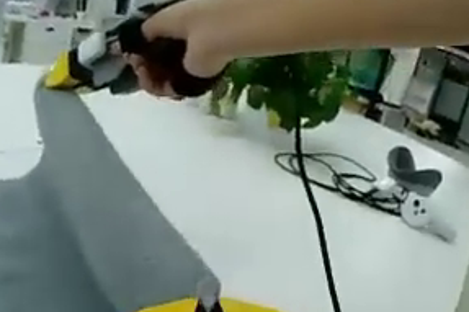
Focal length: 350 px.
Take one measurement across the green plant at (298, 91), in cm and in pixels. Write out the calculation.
True span ≈ 31.8 cm
Endpoints: (213, 99), (347, 87)
Span in pixels = √((347 - 213)² + (99 - 87)²) = 135 px
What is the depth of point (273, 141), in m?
0.876
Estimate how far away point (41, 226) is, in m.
0.328
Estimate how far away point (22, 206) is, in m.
0.347
